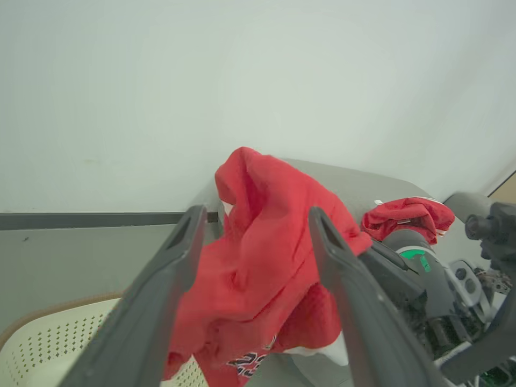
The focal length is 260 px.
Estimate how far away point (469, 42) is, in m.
0.83
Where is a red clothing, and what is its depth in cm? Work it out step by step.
Position in the image: (418, 214)
Opposite edges: (363, 216), (453, 222)
Span in the image = √((453 − 363)² + (222 − 216)²) = 90 px
True span ≈ 19.3 cm
Distance from the camera = focal length × true span / span in the image = 260 × 19.3 / 90 = 55.8 cm
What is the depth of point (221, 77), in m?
0.56
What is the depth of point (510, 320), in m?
0.15
